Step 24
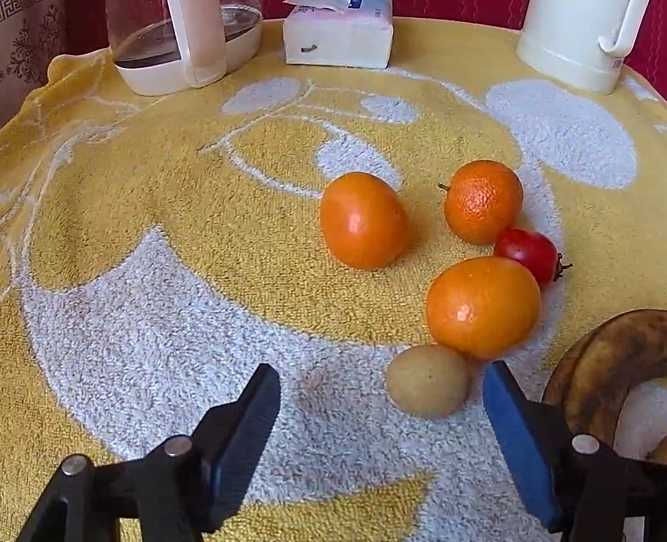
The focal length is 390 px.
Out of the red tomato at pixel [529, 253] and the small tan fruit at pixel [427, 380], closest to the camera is the small tan fruit.
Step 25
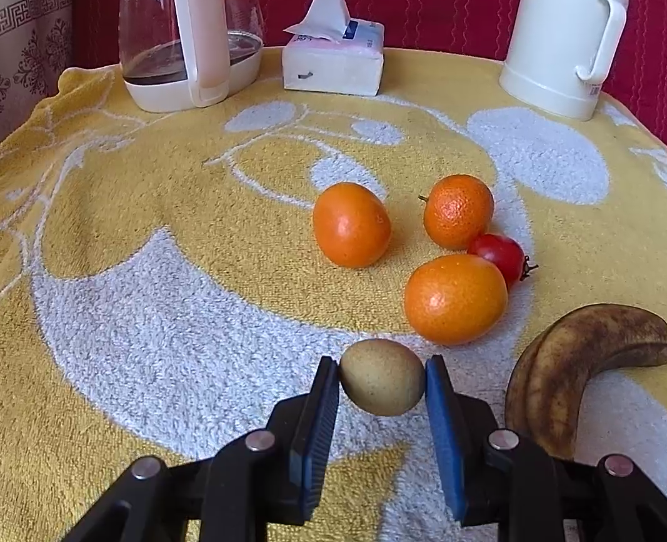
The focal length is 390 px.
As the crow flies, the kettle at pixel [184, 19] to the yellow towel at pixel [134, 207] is 14.6 cm.
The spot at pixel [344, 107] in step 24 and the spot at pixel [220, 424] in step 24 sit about 21.6 cm from each other.
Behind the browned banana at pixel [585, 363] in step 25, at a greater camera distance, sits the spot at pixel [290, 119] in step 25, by 16.3 cm.
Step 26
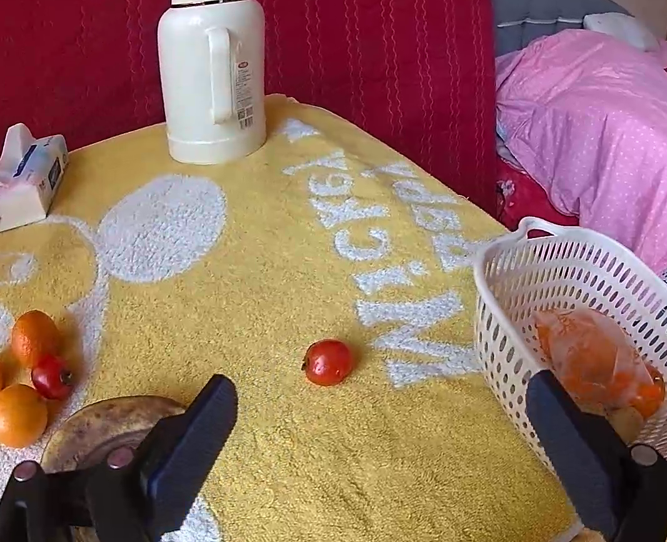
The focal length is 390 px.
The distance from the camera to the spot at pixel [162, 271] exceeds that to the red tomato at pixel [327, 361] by 7.5 cm.
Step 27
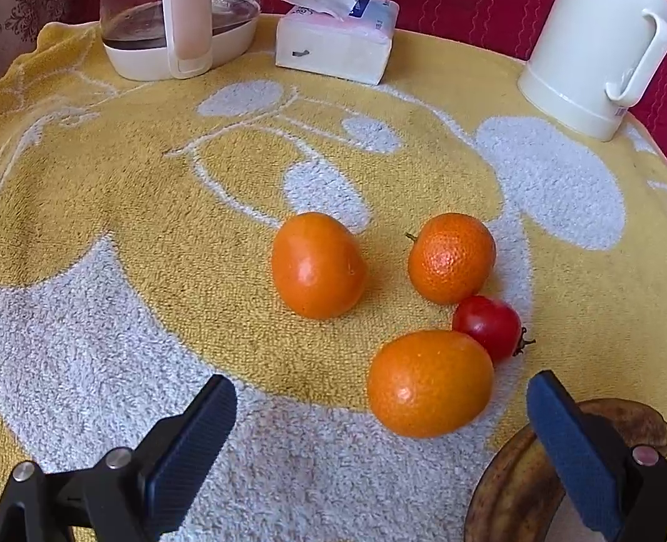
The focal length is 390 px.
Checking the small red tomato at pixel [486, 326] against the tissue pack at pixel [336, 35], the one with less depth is the small red tomato.
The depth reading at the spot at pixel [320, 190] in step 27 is 19.7 cm.
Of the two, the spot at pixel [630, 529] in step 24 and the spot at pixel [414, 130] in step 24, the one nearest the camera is the spot at pixel [630, 529] in step 24.
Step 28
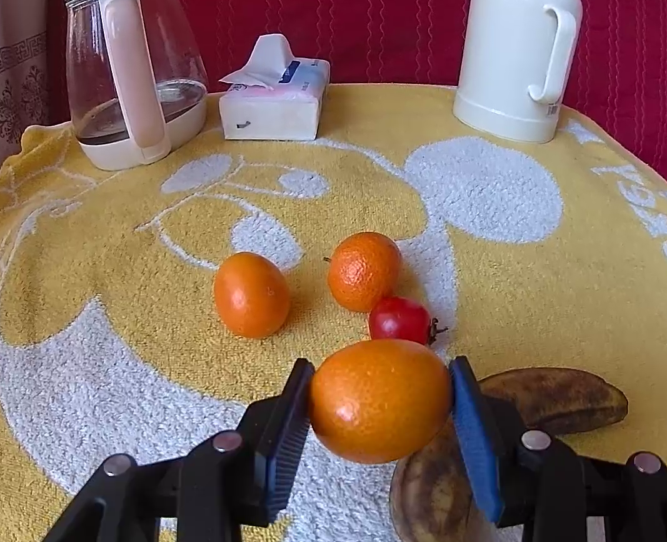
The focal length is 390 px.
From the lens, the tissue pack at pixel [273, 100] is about 31.6 cm away.
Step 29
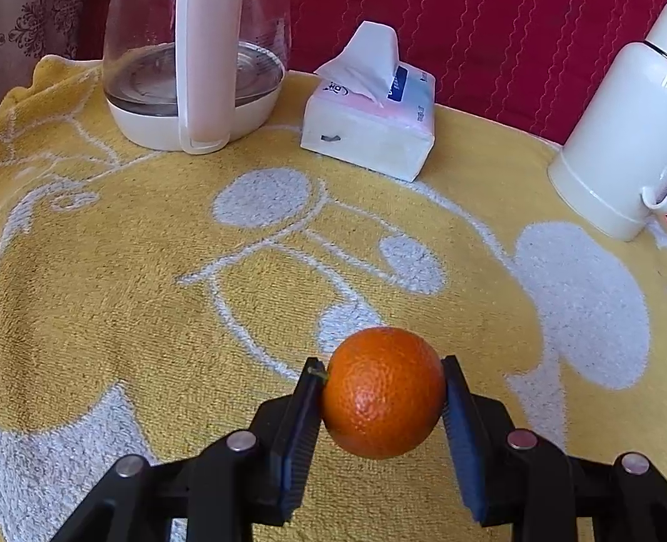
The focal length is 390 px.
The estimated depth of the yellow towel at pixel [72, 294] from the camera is 15.8 cm.
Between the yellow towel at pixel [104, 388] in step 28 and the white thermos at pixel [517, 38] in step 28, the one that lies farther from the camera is the white thermos.
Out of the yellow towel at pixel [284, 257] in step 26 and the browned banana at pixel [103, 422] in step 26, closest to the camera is the browned banana.
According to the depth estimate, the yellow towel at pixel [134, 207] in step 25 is 21.3 cm from the camera.
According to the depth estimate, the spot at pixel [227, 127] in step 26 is 39.0 cm from the camera.
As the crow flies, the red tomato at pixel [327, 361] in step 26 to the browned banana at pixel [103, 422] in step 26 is 13.1 cm.
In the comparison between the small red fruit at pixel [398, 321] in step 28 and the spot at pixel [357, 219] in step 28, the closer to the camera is the small red fruit at pixel [398, 321] in step 28.
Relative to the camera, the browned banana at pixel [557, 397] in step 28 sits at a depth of 12.8 cm.
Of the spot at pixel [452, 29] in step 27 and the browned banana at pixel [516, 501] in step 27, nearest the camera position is the browned banana at pixel [516, 501] in step 27.
